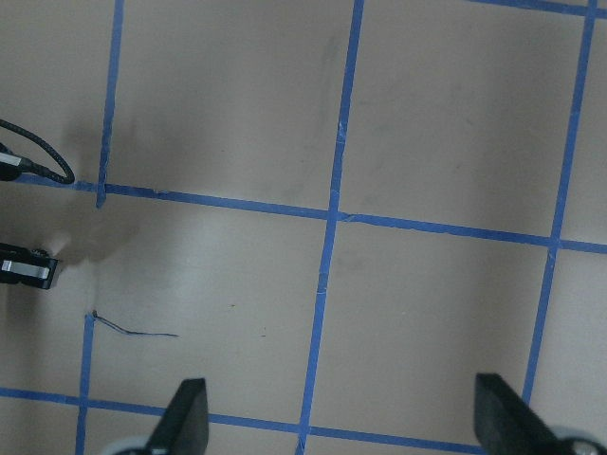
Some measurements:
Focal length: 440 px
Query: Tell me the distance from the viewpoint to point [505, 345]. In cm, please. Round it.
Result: About 48 cm.
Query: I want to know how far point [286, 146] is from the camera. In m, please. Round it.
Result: It's about 0.46 m away.
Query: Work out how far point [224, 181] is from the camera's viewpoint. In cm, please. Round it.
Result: About 46 cm from the camera.
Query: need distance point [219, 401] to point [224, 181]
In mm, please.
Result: Approximately 241 mm.
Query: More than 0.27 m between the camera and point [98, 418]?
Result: Yes
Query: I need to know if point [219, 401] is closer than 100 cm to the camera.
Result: Yes
